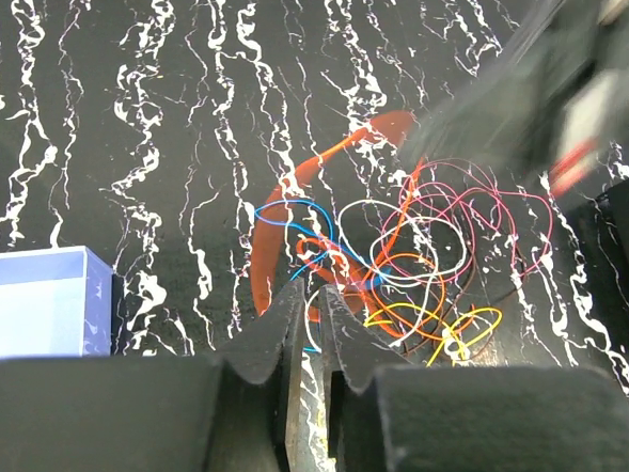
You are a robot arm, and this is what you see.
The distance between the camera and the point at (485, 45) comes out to 58.9 centimetres.
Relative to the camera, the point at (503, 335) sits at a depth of 44.5 centimetres.
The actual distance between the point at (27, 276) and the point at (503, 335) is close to 48.1 centimetres.
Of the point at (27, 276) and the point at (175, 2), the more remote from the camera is the point at (175, 2).
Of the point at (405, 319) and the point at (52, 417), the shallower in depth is the point at (52, 417).
